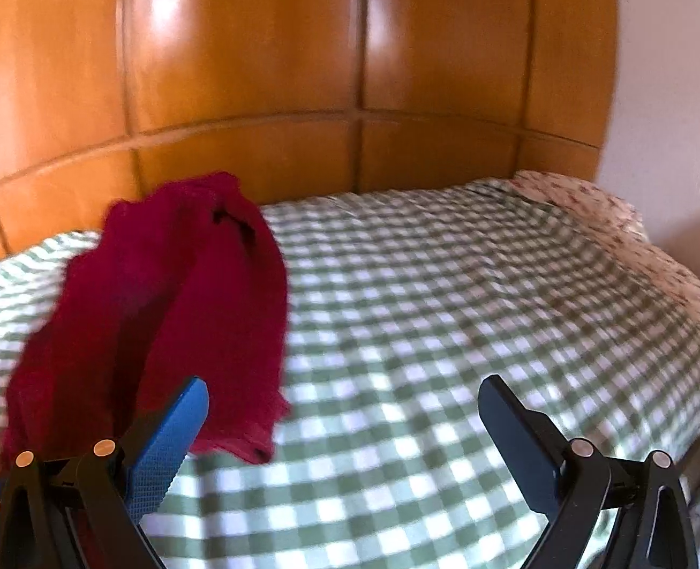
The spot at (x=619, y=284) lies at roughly 14.4 in from the camera.
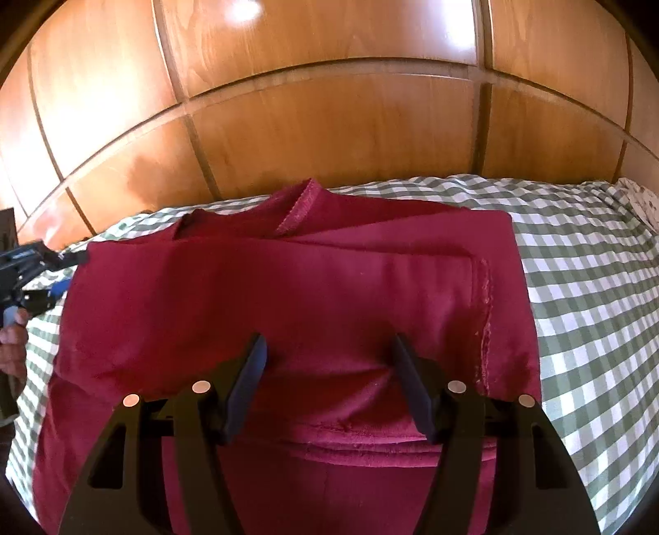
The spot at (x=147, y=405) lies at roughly 2.4 in from the camera.
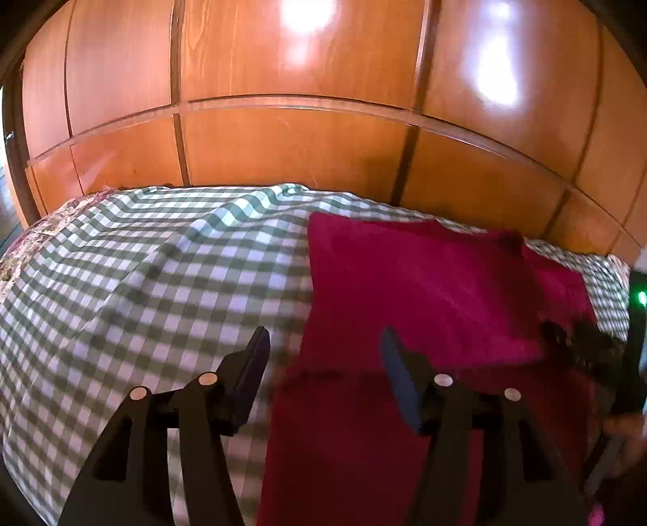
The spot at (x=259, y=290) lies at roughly 8.5 in from the camera.
